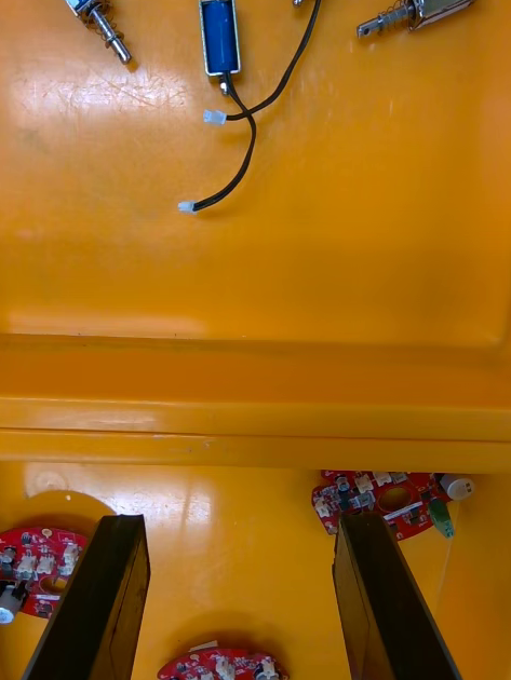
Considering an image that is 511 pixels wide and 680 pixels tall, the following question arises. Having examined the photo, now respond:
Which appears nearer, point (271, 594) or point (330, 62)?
point (330, 62)

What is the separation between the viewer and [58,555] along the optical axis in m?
0.250

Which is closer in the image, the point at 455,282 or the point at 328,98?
the point at 328,98

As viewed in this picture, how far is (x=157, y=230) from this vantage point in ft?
0.698

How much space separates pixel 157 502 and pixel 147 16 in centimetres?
25.6

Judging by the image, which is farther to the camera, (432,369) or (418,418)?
(432,369)

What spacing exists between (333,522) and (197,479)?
86 mm

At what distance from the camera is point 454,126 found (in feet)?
0.661

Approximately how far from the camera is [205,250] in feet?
0.711

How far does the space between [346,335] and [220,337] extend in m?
0.068

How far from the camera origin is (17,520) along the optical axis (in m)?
0.259

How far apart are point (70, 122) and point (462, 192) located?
0.639 ft

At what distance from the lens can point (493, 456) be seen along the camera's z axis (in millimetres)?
184

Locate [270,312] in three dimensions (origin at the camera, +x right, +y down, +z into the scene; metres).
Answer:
(0.008, -0.015, 0.228)

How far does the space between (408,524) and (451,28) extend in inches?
10.53

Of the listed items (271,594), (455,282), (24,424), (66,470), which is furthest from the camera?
(271,594)

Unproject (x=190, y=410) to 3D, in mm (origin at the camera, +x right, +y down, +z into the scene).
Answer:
(-27, 29, 174)

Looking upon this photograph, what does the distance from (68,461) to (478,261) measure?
0.727ft

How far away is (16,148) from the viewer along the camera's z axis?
0.198 m

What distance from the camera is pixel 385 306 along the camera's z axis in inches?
9.00

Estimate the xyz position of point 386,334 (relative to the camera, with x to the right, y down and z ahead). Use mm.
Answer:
(71, -3, 233)

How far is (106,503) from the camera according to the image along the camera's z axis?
25.8cm

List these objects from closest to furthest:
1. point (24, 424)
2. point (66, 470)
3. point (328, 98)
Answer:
point (24, 424)
point (328, 98)
point (66, 470)
